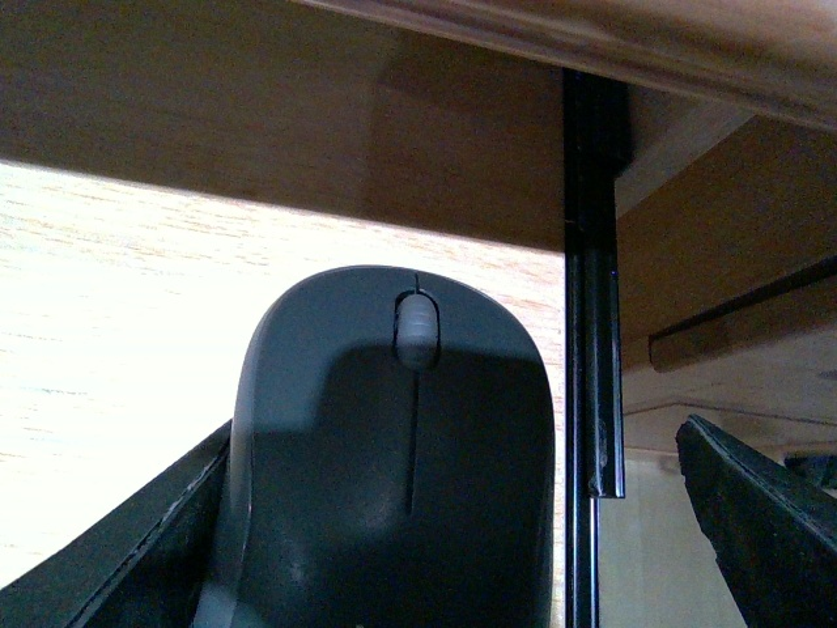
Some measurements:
hmm, the mouse at pixel 392,484... left of my hand or right? left
